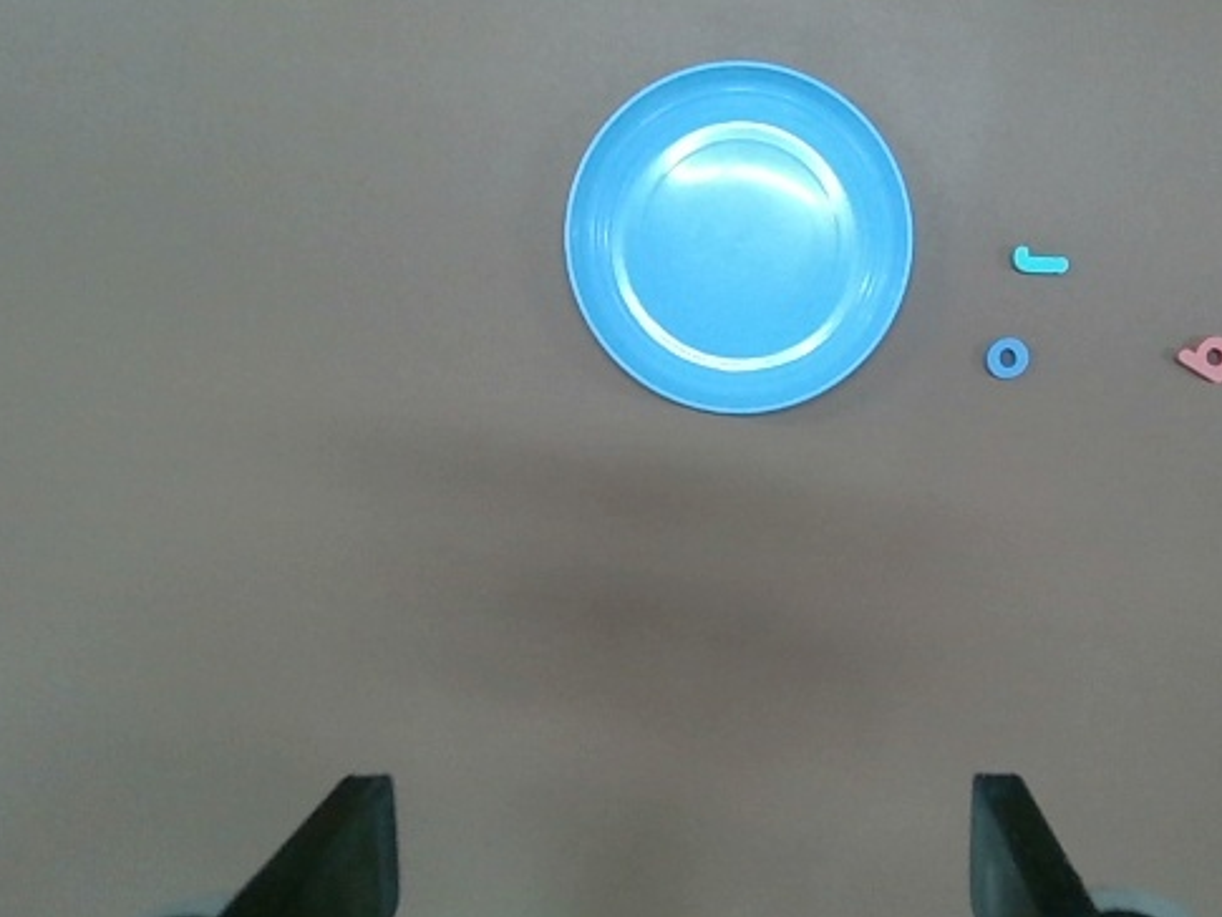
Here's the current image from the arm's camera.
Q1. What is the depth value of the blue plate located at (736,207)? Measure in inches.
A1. 22.4 inches

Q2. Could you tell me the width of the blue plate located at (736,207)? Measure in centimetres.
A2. 19.8 centimetres

